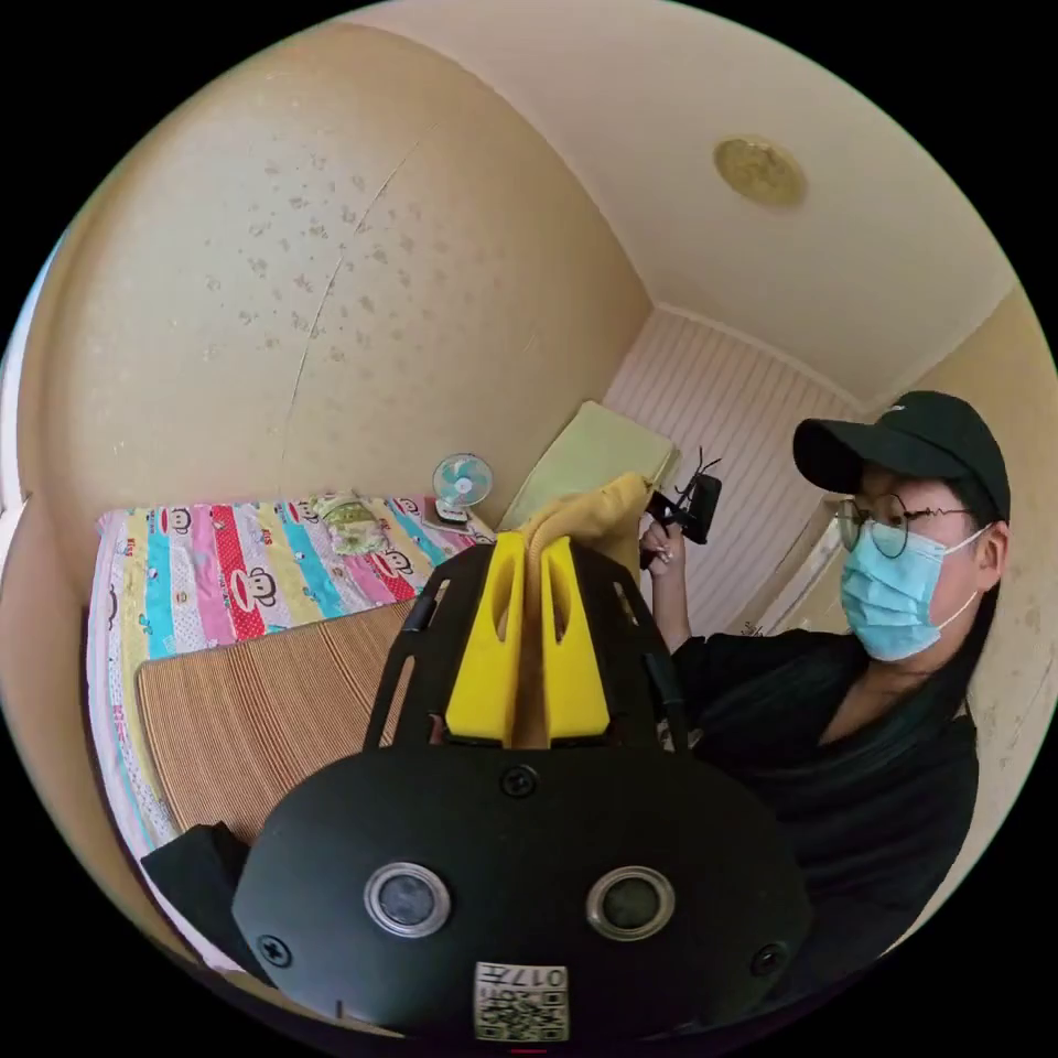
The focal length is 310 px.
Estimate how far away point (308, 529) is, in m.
1.421
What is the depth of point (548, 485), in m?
3.255
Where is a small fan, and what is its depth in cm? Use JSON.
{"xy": [461, 483], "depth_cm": 214.8}
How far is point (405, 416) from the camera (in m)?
1.743
